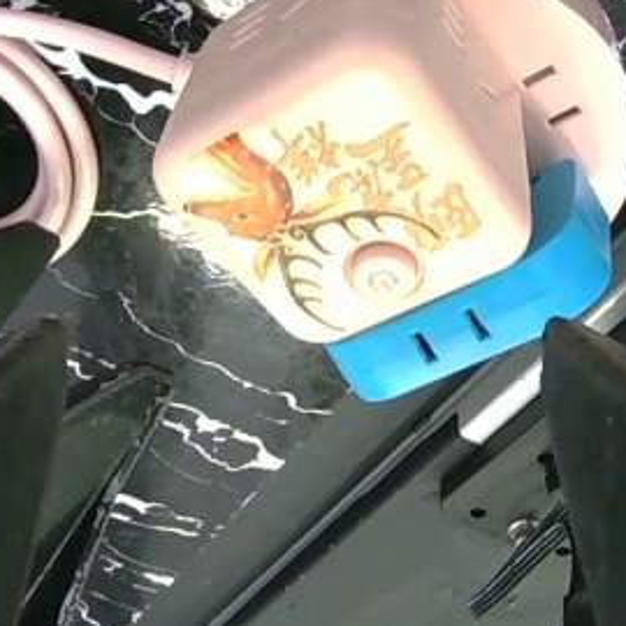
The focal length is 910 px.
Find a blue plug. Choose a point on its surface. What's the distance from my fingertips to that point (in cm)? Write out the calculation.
Where the fingertips would meet: at (302, 341), depth ≈ 14.9 cm
Blue plug: at (478, 295), depth ≈ 18.3 cm
Ahead = object depth − fingertip depth = 18.3 − 14.9 = 3.4 cm
Right of the fingertips ≈ 3.5 cm
Down from the fingertips ≈ -0.5 cm
Straight-line distance = √(ahead² + right² + down²) = √(3.4² + 3.5² + (-0.5)²) = 4.9 cm
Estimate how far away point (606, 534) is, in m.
0.12
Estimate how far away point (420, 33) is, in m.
0.16
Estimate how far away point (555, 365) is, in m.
0.14
